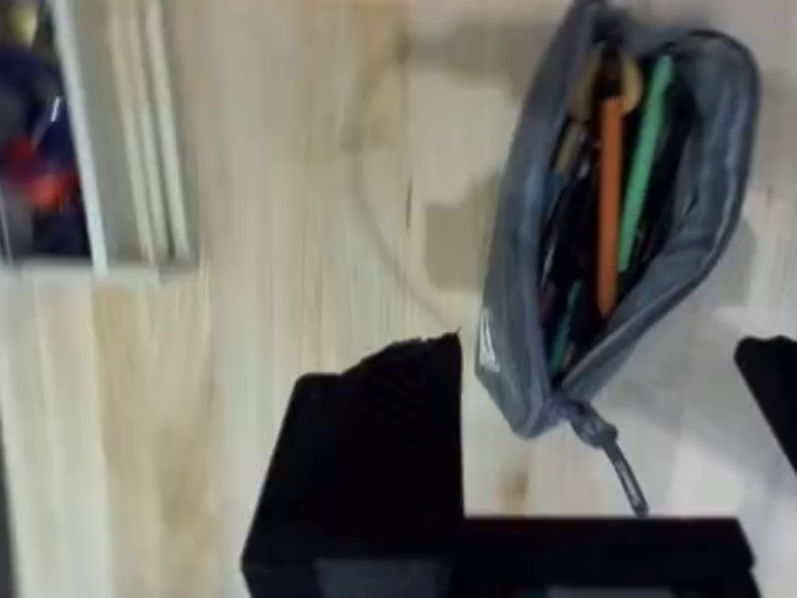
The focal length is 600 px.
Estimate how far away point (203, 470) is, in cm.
44.5
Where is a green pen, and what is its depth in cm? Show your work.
Position in the image: (661, 75)
Opposite edges: (619, 271), (666, 55)
Span in pixels = √((666 − 619)² + (271 − 55)²) = 221 px
Real span ≈ 11.1 cm
Distance = focal length × real span / span in pixels = 600 × 11.1 / 221 = 30.1 cm
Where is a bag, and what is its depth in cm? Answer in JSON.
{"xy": [718, 65], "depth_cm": 28.1}
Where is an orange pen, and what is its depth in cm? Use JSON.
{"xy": [610, 83], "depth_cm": 30.5}
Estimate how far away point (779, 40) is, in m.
0.322
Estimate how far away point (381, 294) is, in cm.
39.3
